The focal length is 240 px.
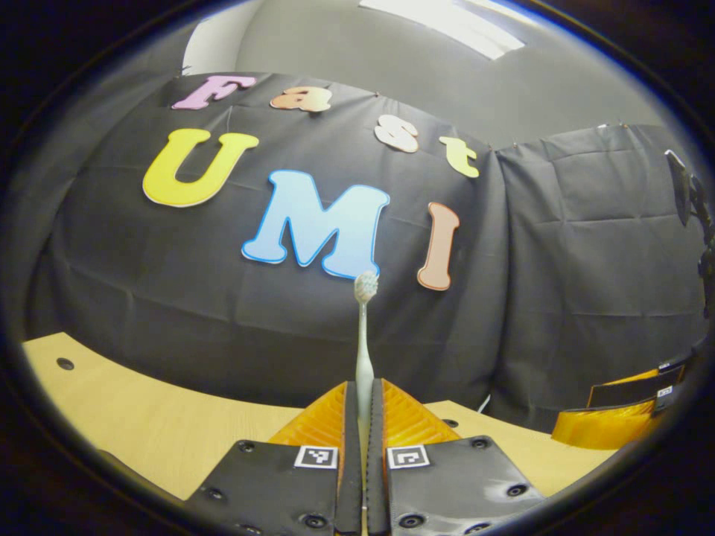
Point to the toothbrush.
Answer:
(364, 327)

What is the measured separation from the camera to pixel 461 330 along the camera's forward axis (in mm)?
850

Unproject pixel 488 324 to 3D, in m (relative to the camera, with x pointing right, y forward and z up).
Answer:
(0.571, 0.904, -0.275)

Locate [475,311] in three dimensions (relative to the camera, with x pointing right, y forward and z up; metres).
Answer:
(0.490, 0.889, -0.202)

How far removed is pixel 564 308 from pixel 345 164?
1057mm

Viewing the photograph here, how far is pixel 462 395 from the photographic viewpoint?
2.664 ft

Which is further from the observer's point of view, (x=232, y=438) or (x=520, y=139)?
(x=520, y=139)

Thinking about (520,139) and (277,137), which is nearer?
(277,137)

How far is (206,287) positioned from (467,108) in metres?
1.676

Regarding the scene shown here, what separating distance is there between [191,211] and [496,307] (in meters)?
1.260

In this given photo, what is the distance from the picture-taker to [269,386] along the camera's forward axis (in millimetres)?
588

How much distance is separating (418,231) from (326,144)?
1.690ft

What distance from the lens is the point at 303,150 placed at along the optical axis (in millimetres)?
748

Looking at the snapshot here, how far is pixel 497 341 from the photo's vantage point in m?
0.911

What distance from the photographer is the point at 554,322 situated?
685 mm

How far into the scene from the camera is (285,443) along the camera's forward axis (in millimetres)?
64

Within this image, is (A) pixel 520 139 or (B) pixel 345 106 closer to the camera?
(B) pixel 345 106

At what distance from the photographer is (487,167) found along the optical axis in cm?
110.6
